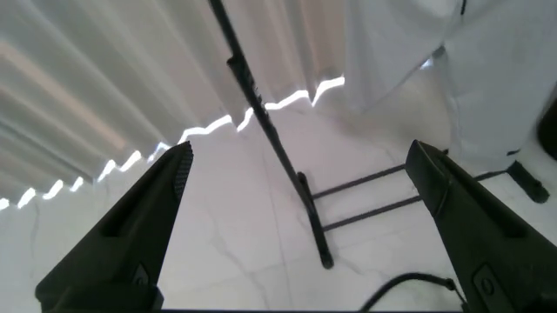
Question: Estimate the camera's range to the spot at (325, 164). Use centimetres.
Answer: Maybe 124.3 cm.

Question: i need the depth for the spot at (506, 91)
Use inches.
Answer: About 23.1 in.

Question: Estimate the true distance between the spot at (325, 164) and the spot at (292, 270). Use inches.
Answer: I'd say 18.3 in.

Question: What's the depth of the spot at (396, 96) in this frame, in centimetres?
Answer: I'd estimate 134.2 cm.

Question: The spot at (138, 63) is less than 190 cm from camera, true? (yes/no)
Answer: yes

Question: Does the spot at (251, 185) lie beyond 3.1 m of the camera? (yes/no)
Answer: no

